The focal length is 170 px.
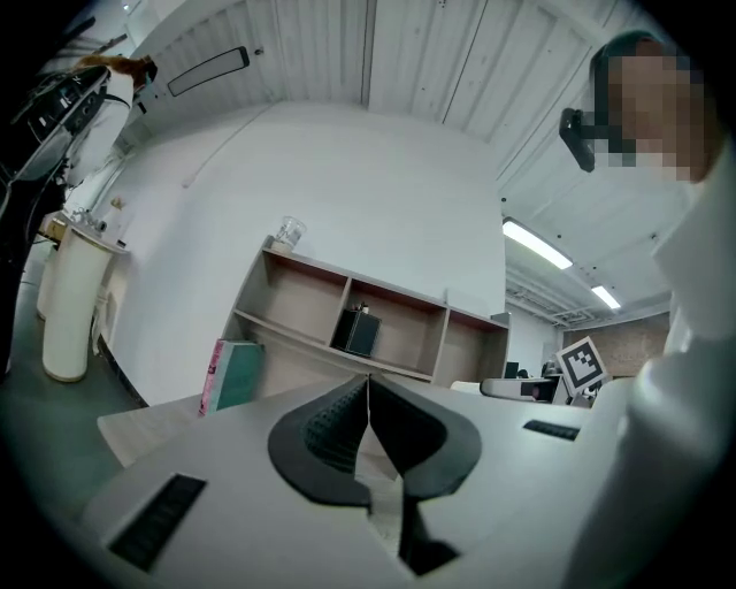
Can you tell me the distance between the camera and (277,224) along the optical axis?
0.685m

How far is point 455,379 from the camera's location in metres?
0.563

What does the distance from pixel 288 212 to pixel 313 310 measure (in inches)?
18.47

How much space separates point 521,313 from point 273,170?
5.155 metres

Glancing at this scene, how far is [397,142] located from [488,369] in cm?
133.1

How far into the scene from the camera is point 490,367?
0.511 m

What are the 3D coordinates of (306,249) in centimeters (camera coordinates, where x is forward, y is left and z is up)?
(66.0, 23.9, 17.2)

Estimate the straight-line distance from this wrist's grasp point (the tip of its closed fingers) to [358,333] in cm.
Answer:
36.2

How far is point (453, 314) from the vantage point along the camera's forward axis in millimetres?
529

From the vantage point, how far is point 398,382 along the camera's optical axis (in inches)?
3.71

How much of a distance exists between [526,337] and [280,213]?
5121 millimetres

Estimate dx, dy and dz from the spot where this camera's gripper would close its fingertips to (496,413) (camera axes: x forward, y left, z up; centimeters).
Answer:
(-6.2, -4.1, 0.7)

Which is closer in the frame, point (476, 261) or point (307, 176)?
point (476, 261)

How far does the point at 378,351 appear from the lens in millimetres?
577

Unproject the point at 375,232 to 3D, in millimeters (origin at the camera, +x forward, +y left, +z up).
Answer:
(697, -37, 246)

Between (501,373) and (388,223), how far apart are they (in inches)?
28.02

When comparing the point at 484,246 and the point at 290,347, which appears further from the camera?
the point at 484,246

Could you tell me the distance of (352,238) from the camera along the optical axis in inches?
26.93

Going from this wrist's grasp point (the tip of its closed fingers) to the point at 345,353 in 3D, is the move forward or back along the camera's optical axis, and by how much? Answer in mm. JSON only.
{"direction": "forward", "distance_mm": 335}

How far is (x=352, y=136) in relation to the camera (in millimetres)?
898

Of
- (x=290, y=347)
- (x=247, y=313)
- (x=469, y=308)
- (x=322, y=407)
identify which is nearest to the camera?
(x=322, y=407)

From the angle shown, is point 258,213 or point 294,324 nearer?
point 294,324

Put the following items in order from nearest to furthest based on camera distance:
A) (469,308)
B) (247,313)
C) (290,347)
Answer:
(247,313) → (290,347) → (469,308)

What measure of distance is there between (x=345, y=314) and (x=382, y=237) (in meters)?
0.369

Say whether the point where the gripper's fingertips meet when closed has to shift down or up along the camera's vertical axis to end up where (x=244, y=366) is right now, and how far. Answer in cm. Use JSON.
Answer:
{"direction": "down", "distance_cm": 17.9}

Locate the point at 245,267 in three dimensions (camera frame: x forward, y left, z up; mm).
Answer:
(627, 498, 101)

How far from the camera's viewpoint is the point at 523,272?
7.714ft
